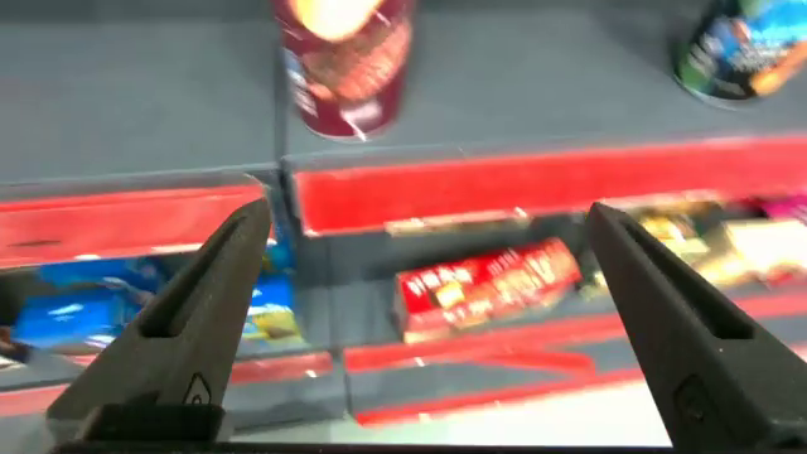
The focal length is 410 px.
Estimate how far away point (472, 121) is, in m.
0.26
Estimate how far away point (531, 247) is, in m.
0.57
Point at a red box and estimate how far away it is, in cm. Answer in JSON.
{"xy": [472, 290], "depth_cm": 53.6}
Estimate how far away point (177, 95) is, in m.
0.26
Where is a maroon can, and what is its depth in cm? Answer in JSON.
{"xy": [346, 35], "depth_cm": 18.5}
